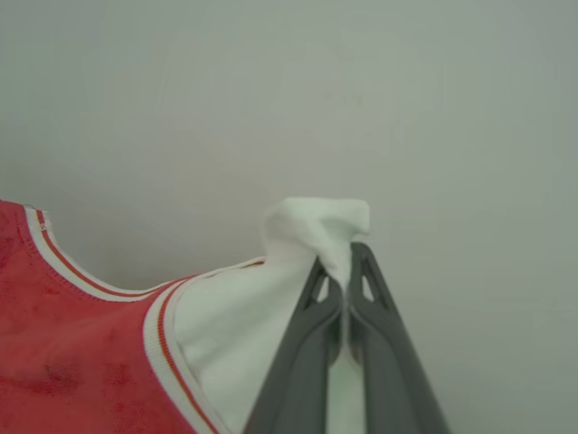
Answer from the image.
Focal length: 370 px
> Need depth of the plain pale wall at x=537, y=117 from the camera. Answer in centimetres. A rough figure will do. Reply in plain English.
From the lens, the plain pale wall at x=537, y=117 is about 23 cm away.
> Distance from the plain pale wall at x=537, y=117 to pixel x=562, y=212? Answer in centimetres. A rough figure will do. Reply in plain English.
The segment joining pixel x=562, y=212 and the plain pale wall at x=537, y=117 has a length of 8 cm.
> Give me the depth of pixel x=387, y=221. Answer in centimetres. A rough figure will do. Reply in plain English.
In camera coordinates, pixel x=387, y=221 has a depth of 29 cm.
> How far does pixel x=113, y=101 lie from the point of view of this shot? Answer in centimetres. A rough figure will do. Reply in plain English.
The camera is separated from pixel x=113, y=101 by 31 cm.
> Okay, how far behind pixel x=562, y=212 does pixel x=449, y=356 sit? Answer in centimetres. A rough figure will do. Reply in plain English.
The depth of pixel x=449, y=356 exceeds that of pixel x=562, y=212 by 9 cm.
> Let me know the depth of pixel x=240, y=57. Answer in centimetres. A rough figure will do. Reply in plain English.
Pixel x=240, y=57 appears at a camera distance of 27 cm.
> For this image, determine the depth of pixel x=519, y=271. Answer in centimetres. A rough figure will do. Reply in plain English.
The distance between the lens and pixel x=519, y=271 is 28 cm.
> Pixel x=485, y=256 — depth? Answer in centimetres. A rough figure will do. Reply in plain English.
The z-distance from the camera to pixel x=485, y=256 is 28 cm.
